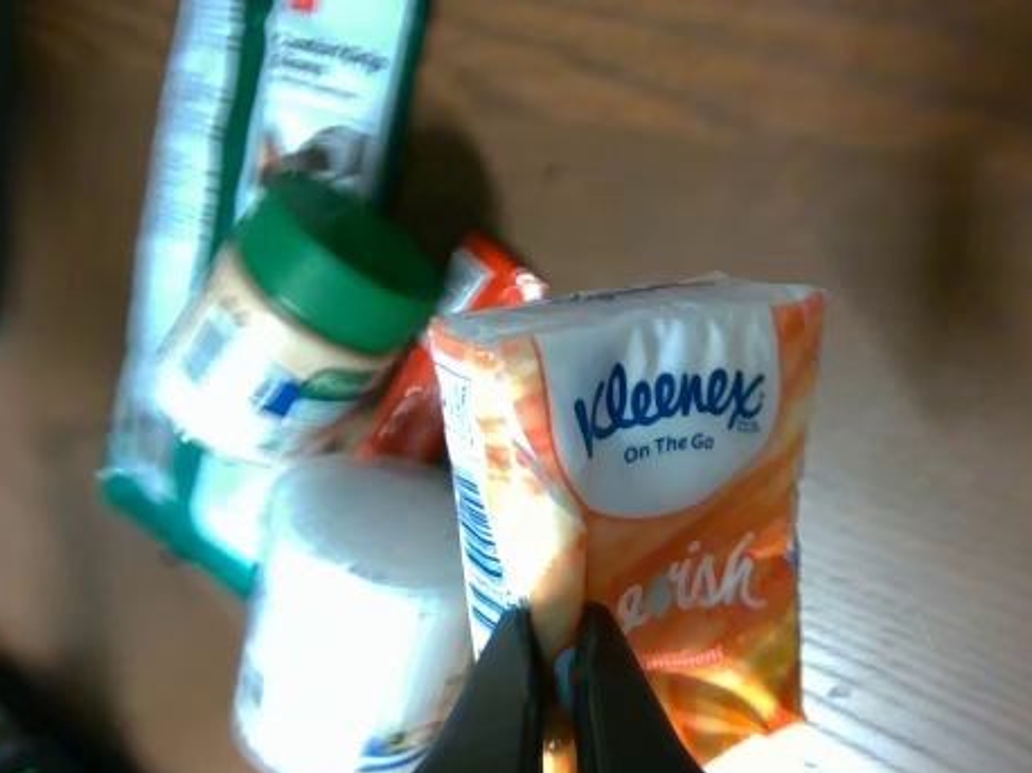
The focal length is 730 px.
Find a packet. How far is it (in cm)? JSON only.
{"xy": [629, 393], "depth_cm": 8.8}
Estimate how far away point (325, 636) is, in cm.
21.0
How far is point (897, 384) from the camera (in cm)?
19.2
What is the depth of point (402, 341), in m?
0.24
